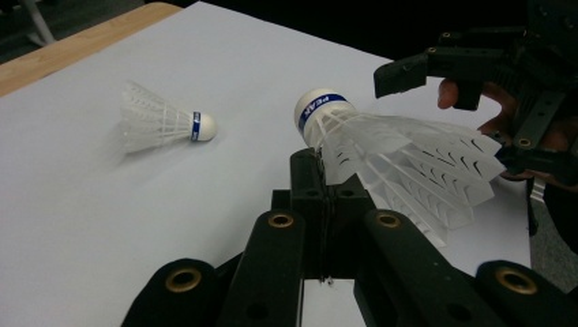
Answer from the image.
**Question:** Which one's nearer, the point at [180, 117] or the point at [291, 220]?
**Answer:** point at [291, 220]

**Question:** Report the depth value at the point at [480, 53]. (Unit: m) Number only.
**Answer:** 0.202

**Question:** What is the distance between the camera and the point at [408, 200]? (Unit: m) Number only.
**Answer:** 0.106

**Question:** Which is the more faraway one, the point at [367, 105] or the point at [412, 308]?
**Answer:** point at [367, 105]

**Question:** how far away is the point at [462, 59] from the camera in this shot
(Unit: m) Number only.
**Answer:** 0.207

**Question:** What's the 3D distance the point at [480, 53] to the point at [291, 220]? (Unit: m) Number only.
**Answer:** 0.205

